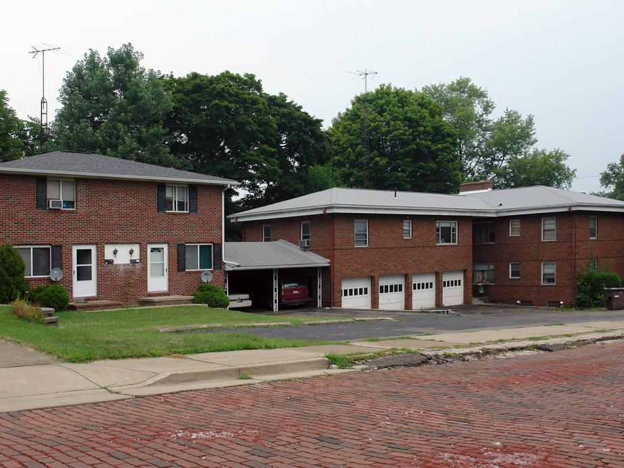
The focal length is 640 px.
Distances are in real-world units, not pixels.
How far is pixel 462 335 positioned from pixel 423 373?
20.4 ft

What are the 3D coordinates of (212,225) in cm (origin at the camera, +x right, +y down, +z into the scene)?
(-443, -38, 2846)

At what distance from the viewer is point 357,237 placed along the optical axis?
33735 mm

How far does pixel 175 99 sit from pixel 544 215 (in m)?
25.6

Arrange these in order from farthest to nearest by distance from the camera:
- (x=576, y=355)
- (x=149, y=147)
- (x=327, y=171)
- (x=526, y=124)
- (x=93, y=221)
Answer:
(x=526, y=124)
(x=327, y=171)
(x=149, y=147)
(x=93, y=221)
(x=576, y=355)

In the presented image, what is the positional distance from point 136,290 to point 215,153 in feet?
74.2

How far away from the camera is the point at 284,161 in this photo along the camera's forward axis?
51.3 meters

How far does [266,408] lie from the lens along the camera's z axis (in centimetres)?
811

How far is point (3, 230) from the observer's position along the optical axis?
2268 cm

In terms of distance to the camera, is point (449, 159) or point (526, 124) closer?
point (449, 159)

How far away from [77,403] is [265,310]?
79.2 ft

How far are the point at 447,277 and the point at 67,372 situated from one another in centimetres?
3247

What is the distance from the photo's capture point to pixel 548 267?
39906 mm

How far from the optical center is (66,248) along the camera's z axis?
24.3 metres

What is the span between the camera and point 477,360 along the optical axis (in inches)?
529

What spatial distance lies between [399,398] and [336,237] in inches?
936

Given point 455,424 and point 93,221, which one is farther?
point 93,221

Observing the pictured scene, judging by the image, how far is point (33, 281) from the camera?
2342cm

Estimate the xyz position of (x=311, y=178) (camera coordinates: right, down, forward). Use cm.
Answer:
(-7, -448, 5176)

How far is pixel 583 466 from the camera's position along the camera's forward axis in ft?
18.5

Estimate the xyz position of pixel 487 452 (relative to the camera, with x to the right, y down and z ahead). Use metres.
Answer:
(1.61, 2.02, 6.04)

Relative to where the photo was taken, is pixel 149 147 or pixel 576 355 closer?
pixel 576 355

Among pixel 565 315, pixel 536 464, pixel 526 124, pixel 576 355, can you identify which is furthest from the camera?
pixel 526 124
